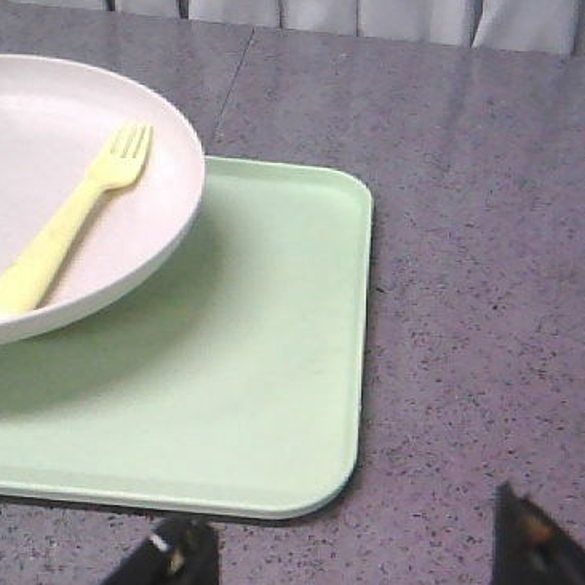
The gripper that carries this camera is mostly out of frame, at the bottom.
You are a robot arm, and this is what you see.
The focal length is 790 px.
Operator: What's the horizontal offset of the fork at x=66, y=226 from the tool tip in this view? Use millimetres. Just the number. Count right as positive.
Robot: -150
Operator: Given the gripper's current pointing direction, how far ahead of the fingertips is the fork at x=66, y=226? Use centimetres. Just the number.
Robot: 32.3
